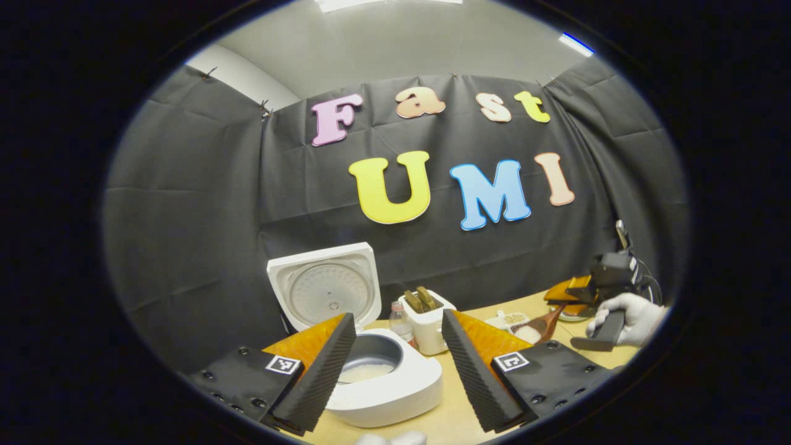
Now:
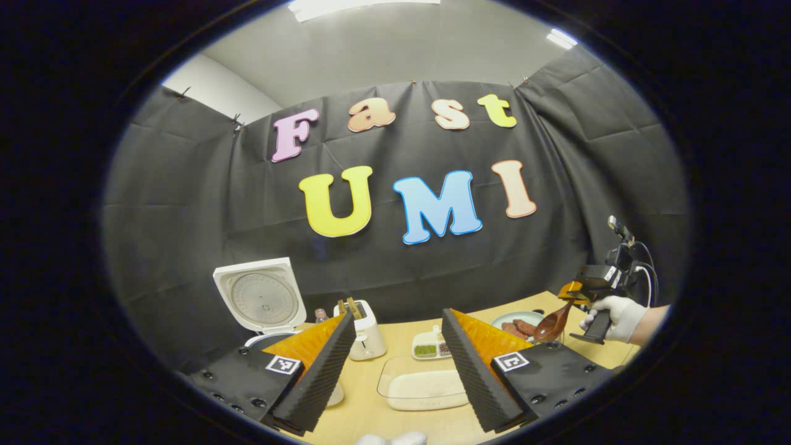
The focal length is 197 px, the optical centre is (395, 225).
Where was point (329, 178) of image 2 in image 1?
[383, 162]
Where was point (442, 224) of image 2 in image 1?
[496, 210]
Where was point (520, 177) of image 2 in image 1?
[559, 168]
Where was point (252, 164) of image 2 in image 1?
[288, 148]
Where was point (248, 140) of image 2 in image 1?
[280, 125]
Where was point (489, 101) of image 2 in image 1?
[524, 97]
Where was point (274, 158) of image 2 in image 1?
[315, 142]
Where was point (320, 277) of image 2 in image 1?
hidden
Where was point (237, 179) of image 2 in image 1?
[270, 165]
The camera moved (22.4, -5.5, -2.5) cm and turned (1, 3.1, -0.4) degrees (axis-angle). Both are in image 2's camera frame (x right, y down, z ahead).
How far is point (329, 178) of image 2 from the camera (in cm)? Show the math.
Same point in image 1: (383, 162)
Lens distortion: too large to triangulate
Depth by eye ≈ 91.6 cm
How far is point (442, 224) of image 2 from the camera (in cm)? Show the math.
Same point in image 1: (496, 210)
Lens distortion: too large to triangulate
Depth by eye ≈ 90.7 cm
